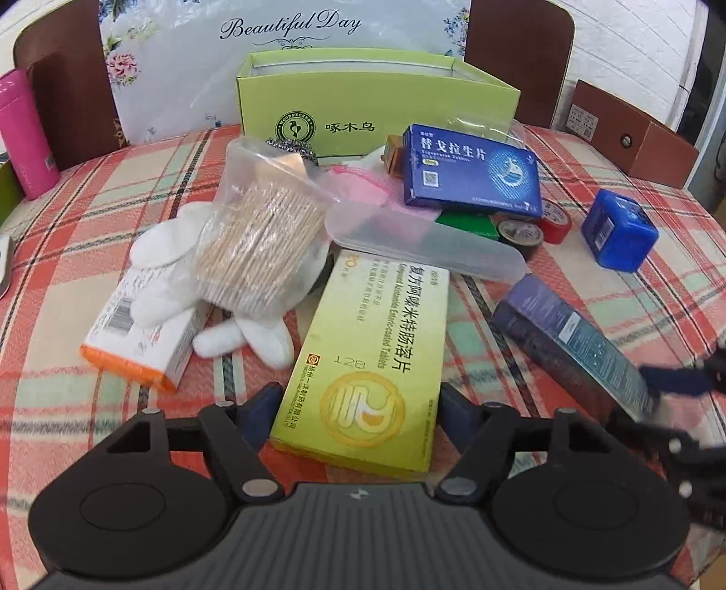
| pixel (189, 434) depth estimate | 8.6 cm |
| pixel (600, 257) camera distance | 24.4 cm |
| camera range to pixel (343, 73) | 23.5 cm |
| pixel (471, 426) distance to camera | 10.2 cm |
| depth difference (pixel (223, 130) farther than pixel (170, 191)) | 9.0 cm |
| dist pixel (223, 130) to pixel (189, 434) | 38.7 cm |
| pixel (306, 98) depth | 24.8 cm |
